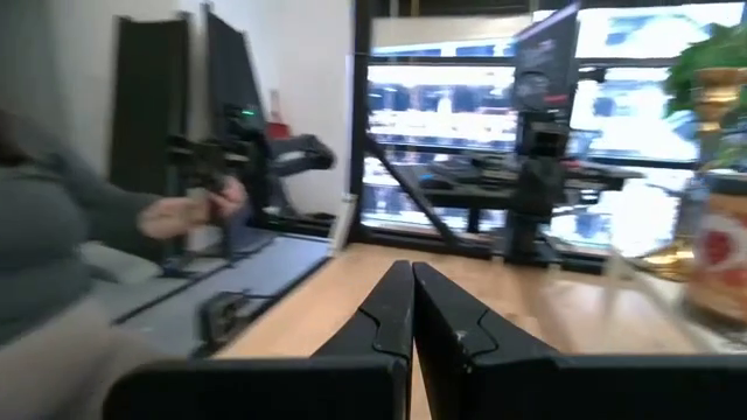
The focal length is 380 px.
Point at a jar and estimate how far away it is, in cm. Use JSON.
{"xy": [717, 285], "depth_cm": 21.5}
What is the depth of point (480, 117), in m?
3.36
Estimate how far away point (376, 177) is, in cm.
84.8
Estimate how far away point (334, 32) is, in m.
3.28
